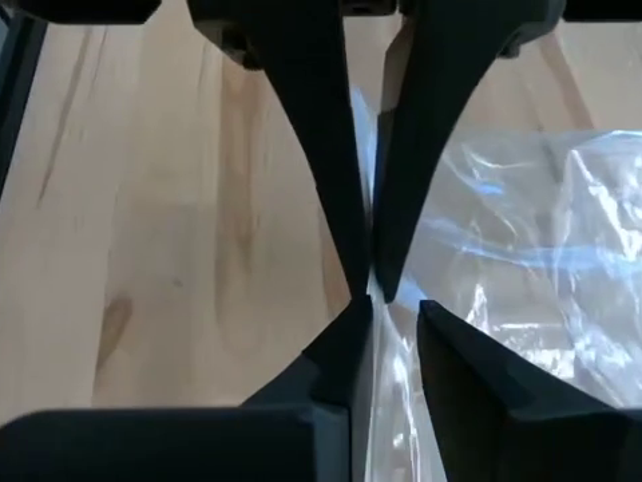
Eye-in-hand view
Q1. what's the side-to-side gap from the fingers to the plastic bag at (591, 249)
A) right by 86 mm B) left by 86 mm
A1. A

Q2. what's the forward distance to the plastic bag from the fingertips along the gripper's pointing direction
A) 69 mm B) 118 mm C) 202 mm
A2. A

